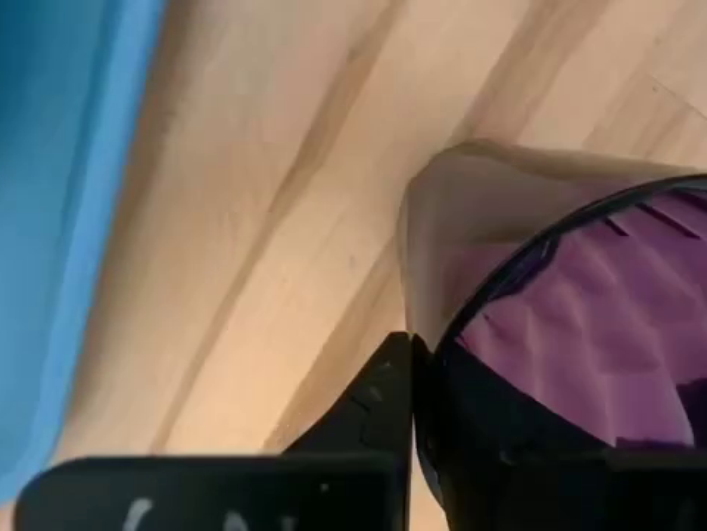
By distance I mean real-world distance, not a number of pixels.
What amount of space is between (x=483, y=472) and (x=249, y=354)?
0.16 metres

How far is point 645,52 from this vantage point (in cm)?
16.8

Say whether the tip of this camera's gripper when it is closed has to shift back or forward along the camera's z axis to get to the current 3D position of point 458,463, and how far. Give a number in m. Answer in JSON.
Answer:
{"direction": "back", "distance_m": 0.036}

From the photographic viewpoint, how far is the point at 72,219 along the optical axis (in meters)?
0.16

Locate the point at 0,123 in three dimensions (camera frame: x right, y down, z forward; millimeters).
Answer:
(-117, -47, 162)

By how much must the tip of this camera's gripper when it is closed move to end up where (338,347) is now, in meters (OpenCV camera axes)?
(-0.021, 0.016, 0.101)

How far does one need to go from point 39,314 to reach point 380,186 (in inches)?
5.64

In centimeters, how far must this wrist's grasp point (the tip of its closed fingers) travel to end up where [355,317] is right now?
9.7

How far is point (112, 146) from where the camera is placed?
14.8 cm

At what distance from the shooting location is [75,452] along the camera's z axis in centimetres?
22.3

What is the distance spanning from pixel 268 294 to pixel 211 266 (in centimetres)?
2.5

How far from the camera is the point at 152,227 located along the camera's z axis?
184 mm

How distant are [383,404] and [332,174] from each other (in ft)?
0.41

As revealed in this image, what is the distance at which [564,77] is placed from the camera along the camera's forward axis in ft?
0.56

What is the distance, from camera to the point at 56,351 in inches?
6.84

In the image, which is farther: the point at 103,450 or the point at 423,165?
the point at 103,450

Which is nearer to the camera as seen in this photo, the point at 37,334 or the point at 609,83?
the point at 609,83

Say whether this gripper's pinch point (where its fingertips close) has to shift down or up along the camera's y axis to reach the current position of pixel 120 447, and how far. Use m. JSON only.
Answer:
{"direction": "down", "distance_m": 0.064}

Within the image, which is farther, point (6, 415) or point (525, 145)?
point (6, 415)

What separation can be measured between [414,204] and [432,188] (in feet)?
0.03

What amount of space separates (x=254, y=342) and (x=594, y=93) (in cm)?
16.7

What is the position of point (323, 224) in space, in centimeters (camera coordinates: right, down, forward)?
(-1.2, -1.6, 18.7)

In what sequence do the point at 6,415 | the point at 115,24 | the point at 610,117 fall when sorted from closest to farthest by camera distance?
1. the point at 115,24
2. the point at 610,117
3. the point at 6,415

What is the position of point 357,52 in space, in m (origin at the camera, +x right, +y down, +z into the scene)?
(0.001, -0.073, 0.164)

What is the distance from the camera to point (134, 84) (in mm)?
142

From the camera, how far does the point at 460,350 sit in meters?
0.09

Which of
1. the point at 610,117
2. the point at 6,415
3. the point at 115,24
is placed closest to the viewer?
the point at 115,24
